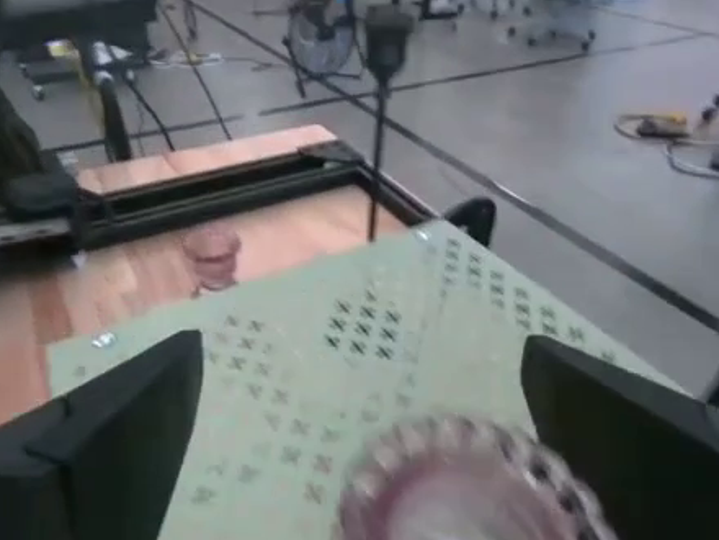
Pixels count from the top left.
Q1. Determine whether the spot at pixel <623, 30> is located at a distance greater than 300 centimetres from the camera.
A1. yep

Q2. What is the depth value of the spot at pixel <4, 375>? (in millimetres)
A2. 361 millimetres

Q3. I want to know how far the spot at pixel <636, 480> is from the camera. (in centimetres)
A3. 7.8 centimetres

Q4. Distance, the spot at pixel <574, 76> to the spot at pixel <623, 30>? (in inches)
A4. 47.5 inches

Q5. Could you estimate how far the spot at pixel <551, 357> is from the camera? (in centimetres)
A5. 9.8 centimetres

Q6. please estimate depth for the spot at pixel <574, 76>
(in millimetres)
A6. 3671 millimetres

